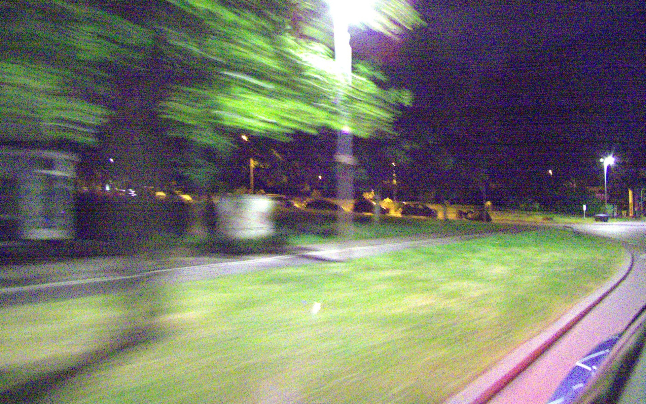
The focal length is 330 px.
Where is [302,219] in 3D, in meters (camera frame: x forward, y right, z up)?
(22.03, -1.06, -1.37)

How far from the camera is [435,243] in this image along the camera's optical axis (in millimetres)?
12082

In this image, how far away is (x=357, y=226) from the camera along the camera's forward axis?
1786 centimetres

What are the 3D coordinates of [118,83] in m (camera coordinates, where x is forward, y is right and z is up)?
(2.90, -1.74, 0.96)

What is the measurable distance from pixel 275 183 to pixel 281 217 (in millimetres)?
11272

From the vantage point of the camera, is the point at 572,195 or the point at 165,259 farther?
the point at 572,195

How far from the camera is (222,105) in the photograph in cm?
374

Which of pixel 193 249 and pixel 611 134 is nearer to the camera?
pixel 193 249

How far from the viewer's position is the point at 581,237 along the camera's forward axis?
13.4m

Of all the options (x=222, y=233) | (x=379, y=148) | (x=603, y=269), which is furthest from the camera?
(x=379, y=148)

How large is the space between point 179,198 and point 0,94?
9884 millimetres

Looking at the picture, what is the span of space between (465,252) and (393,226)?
795 centimetres

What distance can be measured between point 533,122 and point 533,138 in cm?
194

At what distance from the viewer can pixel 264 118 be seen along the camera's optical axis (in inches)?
149

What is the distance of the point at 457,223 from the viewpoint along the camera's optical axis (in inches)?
935

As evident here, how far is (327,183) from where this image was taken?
18833 mm

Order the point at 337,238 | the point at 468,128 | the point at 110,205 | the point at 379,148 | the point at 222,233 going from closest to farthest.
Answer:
the point at 222,233 → the point at 337,238 → the point at 379,148 → the point at 468,128 → the point at 110,205

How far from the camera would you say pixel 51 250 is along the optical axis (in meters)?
10.2

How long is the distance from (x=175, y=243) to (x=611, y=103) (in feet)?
186

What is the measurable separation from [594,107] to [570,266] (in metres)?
49.6

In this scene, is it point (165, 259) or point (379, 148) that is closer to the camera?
point (165, 259)

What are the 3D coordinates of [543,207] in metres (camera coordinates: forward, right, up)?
(42.25, 28.47, -1.18)

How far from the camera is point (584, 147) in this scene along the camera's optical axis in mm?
45649
